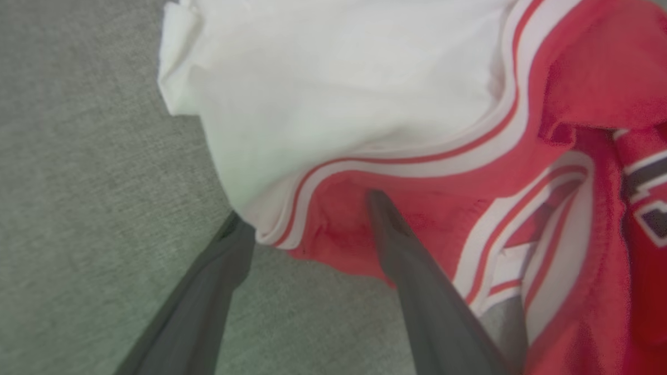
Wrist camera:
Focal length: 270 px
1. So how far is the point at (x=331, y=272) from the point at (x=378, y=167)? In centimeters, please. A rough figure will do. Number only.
4
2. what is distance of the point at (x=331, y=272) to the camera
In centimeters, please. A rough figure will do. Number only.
10
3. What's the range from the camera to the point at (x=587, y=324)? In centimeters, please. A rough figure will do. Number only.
9
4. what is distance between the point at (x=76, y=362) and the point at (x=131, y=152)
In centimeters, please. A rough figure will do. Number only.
7
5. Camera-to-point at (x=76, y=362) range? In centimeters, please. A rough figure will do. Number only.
9
